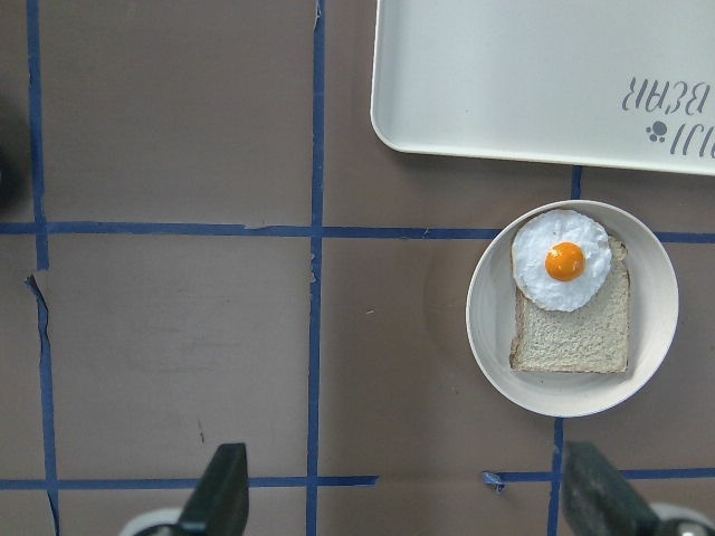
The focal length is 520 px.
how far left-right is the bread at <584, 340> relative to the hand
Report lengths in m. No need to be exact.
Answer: My estimate is 0.19 metres right.
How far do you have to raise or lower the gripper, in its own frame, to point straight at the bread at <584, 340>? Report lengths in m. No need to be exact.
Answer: You'd move 0.04 metres down.
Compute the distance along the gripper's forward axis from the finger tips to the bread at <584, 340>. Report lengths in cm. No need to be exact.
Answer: Close to 32 centimetres.
